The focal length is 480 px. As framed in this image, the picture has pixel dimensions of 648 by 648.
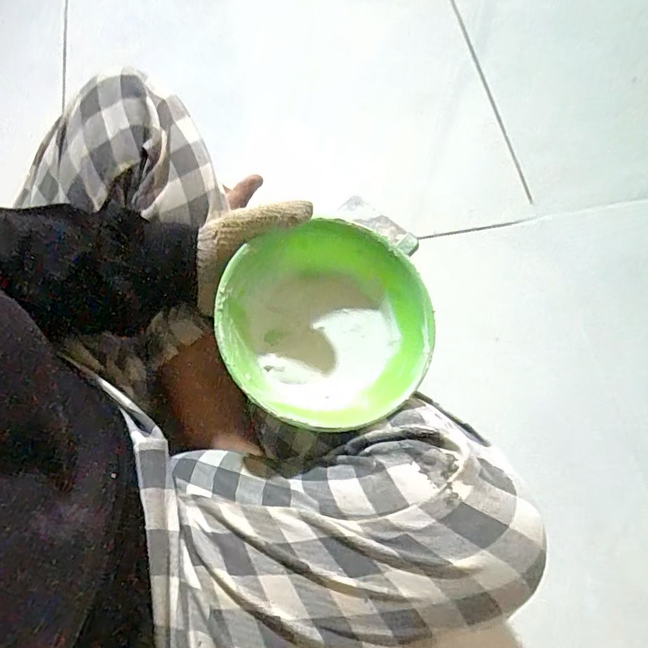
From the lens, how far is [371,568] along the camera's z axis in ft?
1.02

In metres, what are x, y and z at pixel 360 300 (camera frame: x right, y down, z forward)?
(0.033, -0.021, 0.432)

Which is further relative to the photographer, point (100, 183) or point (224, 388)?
point (224, 388)

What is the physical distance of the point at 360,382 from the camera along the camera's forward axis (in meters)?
0.41

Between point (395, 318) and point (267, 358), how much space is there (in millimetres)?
116

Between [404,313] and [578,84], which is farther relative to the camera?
[578,84]

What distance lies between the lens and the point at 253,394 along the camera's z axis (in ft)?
1.14

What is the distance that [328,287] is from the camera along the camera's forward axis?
1.412ft

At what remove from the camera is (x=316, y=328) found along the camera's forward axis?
1.408 feet

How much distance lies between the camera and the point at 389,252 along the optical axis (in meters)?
0.41

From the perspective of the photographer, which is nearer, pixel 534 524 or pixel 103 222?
pixel 534 524

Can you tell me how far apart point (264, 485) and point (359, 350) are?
0.14 metres

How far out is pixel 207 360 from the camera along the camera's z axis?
0.45 metres

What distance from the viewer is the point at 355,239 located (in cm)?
40.7

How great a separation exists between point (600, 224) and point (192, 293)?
19.71 inches

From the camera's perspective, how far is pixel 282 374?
0.41 meters

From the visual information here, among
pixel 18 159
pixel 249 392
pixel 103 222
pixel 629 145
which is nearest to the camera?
pixel 249 392

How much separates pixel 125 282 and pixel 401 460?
0.909 feet

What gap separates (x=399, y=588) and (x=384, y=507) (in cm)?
4.9

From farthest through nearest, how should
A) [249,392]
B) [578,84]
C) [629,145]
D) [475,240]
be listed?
[629,145] > [578,84] > [475,240] > [249,392]

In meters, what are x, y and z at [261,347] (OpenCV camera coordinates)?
(-0.055, 0.020, 0.423)

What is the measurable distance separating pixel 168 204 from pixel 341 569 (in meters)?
0.32

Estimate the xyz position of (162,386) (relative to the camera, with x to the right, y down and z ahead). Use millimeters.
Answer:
(-154, 60, 460)
